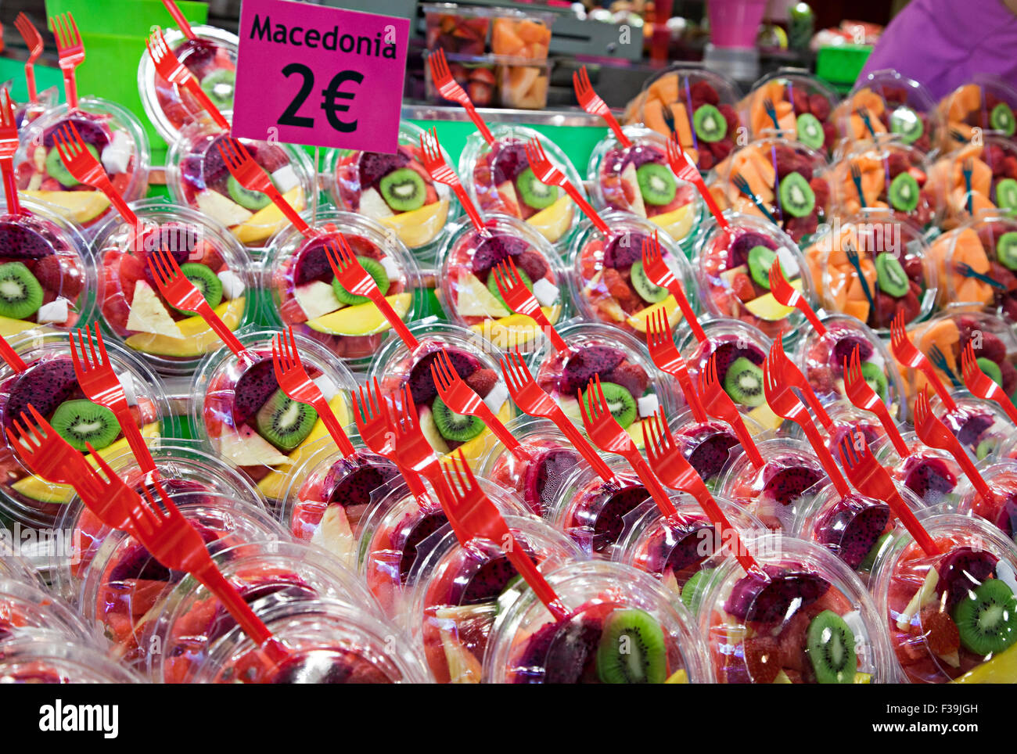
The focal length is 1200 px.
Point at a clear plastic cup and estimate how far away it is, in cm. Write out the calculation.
Position in the image: (596, 633)
Edge pixels: (488, 637), (695, 631)
Size in pixels = √((695 − 488)² + (637 − 631)²) = 207 px
True size ≈ 10.9 cm
Depth = focal length × true size ÷ size in pixels = 1200 × 10.9 ÷ 207 = 63.2 cm
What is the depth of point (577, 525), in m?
0.753
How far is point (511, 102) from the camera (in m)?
1.241
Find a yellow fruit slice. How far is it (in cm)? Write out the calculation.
Position in the image: (67, 491)
Edge pixels: (26, 496), (159, 427)
Size in pixels = √((159 − 26)² + (496 − 427)²) = 150 px
True size ≈ 9.3 cm
Depth = focal length × true size ÷ size in pixels = 1200 × 9.3 ÷ 150 = 74.4 cm
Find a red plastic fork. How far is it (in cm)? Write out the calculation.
Position in the image: (492, 527)
Edge pixels: (443, 468), (563, 619)
Size in pixels = √((563 − 443)² + (619 − 468)²) = 193 px
True size ≈ 10.7 cm
Depth = focal length × true size ÷ size in pixels = 1200 × 10.7 ÷ 193 = 66.5 cm
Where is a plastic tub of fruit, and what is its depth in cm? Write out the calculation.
Position in the image: (328, 297)
Edge pixels: (264, 267), (421, 307)
Size in pixels = √((421 − 264)² + (307 − 267)²) = 162 px
True size ≈ 12.4 cm
Depth = focal length × true size ÷ size in pixels = 1200 × 12.4 ÷ 162 = 91.9 cm
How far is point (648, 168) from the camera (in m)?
1.194
